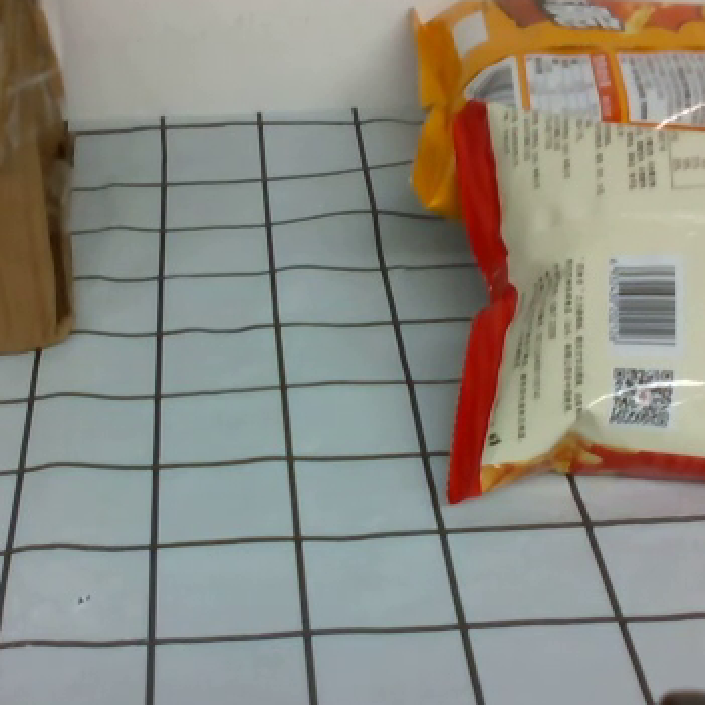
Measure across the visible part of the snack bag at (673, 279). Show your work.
Real span ≈ 12.1 cm
Edge pixels: (673, 129), (673, 477)
Span in the image = 477 − 129 = 348 px
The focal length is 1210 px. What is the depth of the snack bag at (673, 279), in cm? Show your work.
Distance = focal length × real span / span in the image = 1210 × 12.1 / 348 = 42.1 cm
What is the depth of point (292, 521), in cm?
42.0
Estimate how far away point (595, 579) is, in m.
0.403
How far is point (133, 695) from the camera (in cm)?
36.8
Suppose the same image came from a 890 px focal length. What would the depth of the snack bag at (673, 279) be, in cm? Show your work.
Distance = focal length × real span / span in the image = 890 × 12.1 / 348 = 30.9 cm
